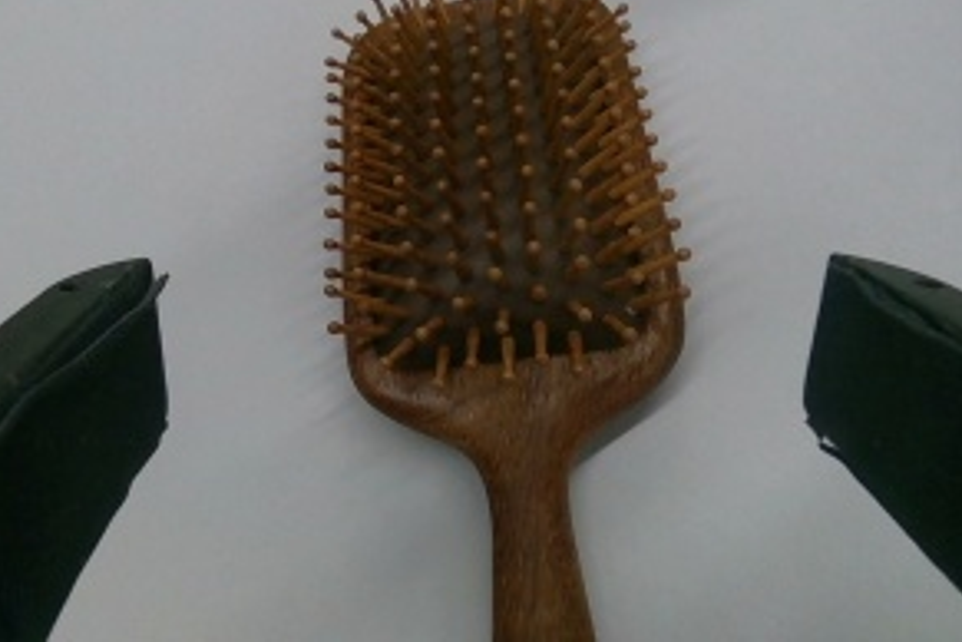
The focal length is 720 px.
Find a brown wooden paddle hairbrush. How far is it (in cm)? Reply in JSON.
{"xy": [500, 246], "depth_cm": 16.7}
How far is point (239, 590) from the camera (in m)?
0.175
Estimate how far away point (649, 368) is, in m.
0.161
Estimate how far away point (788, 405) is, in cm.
16.5
